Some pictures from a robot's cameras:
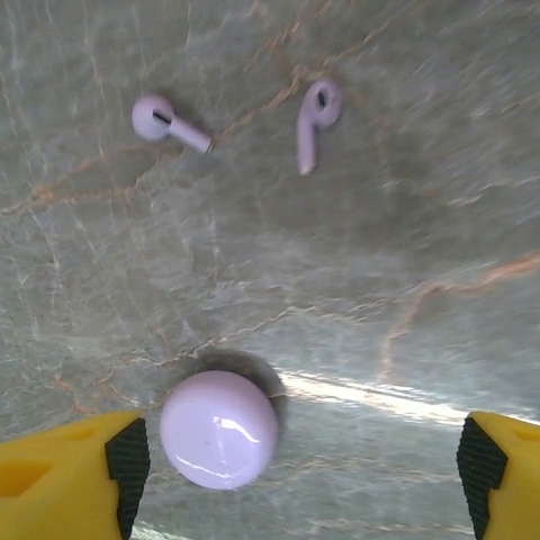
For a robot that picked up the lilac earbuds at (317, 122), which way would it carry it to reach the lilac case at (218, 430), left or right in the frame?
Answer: Left
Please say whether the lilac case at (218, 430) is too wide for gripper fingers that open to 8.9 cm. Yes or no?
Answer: No
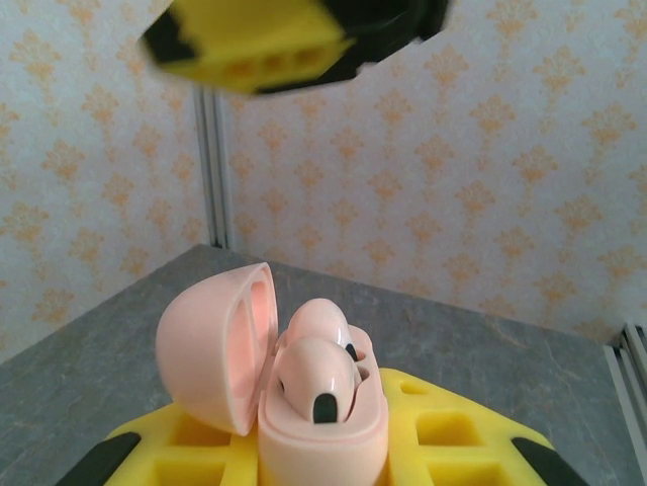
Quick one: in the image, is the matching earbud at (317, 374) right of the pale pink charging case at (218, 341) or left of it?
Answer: Right
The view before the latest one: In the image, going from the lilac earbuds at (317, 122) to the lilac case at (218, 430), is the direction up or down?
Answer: Down
